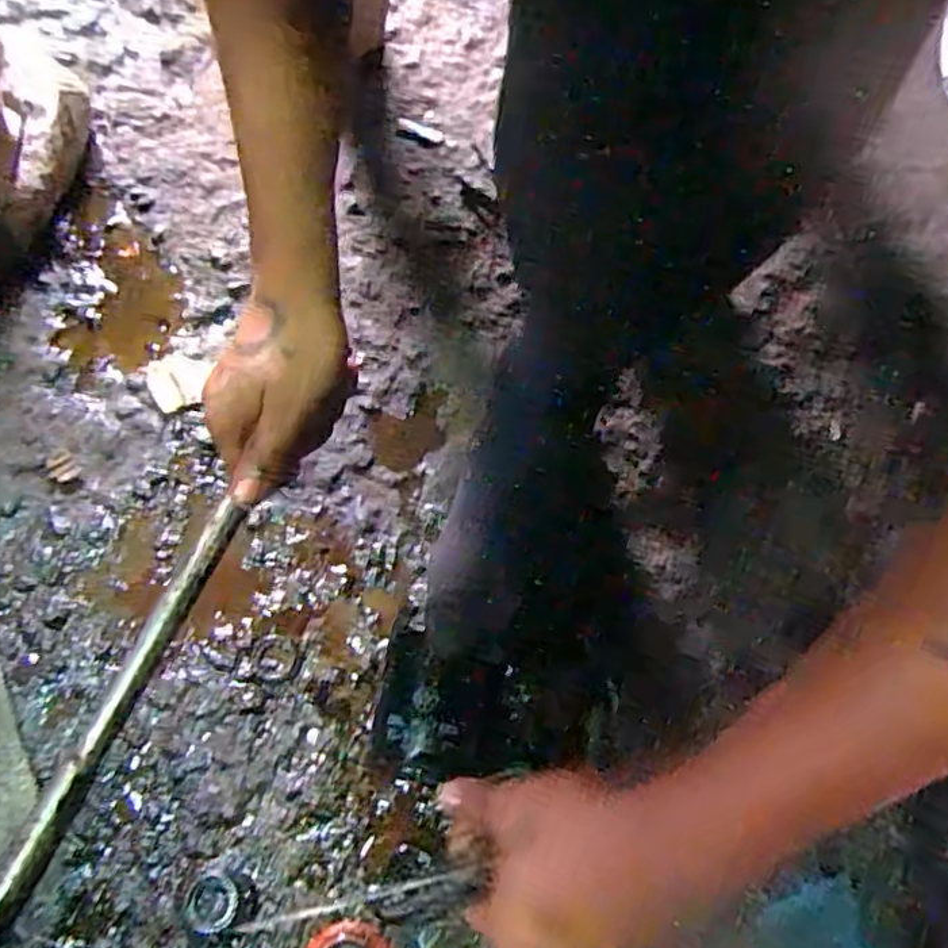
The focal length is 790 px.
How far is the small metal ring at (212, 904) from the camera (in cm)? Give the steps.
Edges: (212, 873), (212, 935)
Physical span ≈ 3.7 cm
Span in pixels = 935 - 873 = 62 px
Distance = focal length × physical span / span in pixels = 790 × 3.7 / 62 = 47.1 cm
